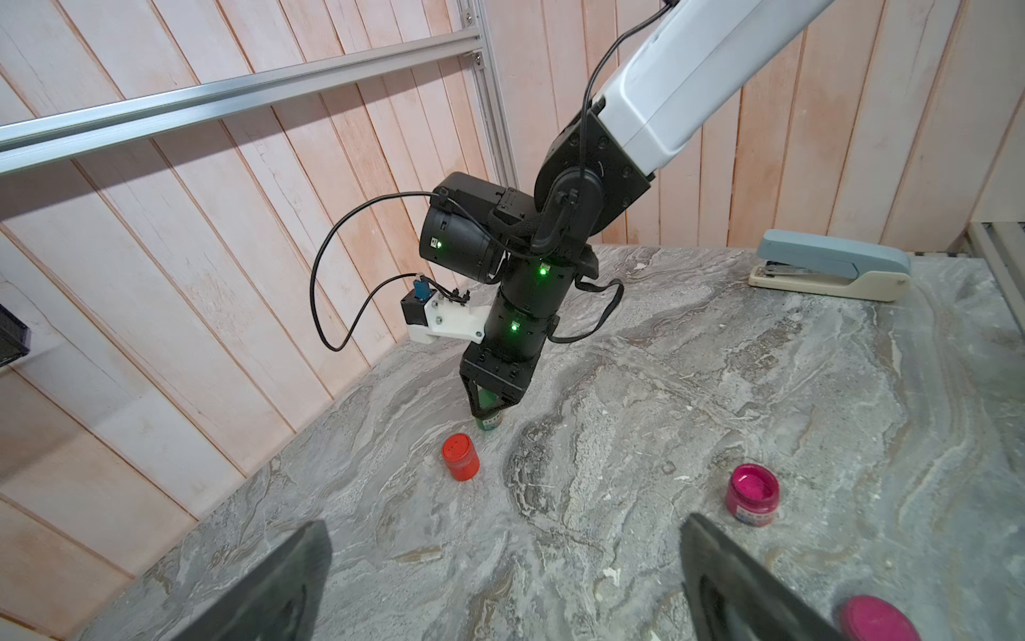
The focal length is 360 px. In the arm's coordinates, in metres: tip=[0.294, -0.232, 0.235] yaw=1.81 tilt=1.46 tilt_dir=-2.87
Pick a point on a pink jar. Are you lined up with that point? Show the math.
Pink jar: at (753, 495)
Spot straight below the gripper: below the picture
Error right in the picture ≈ 0.142 m
Error up in the picture ≈ 0.114 m
Picture right, in the arm's axes = (cos(yaw), sin(yaw)) = (cos(1.81), sin(1.81)) = (-0.237, 0.972)
Picture up, in the arm's axes = (-sin(yaw), cos(yaw)) = (-0.972, -0.237)
Move = error right × picture right + error up × picture up = 0.142 × (-0.237, 0.972) + 0.114 × (-0.972, -0.237) = (-0.144, 0.111) m
Goal = tip + move = (0.294, -0.232) + (-0.144, 0.111) = (0.150, -0.121) m
Length of the move = √((-0.144)² + 0.111²) = 0.182 m
Lined up (within 0.02 m)? 0.182 ≥ 0.02, so no
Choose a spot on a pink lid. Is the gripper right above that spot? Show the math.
Pink lid: at (870, 619)
Spot straight below the gripper: below the picture
Error right in the picture ≈ 0.170 m
Error up in the picture ≈ 0.039 m
Picture right, in the arm's axes = (cos(yaw), sin(yaw)) = (cos(1.81), sin(1.81)) = (-0.237, 0.972)
Picture up, in the arm's axes = (-sin(yaw), cos(yaw)) = (-0.972, -0.237)
Move = error right × picture right + error up × picture up = 0.170 × (-0.237, 0.972) + 0.039 × (-0.972, -0.237) = (-0.078, 0.156) m
Goal = tip + move = (0.294, -0.232) + (-0.078, 0.156) = (0.216, -0.076) m
Length of the move = √((-0.078)² + 0.156²) = 0.174 m
Lined up (within 0.02 m)? 0.174 ≥ 0.02, so no
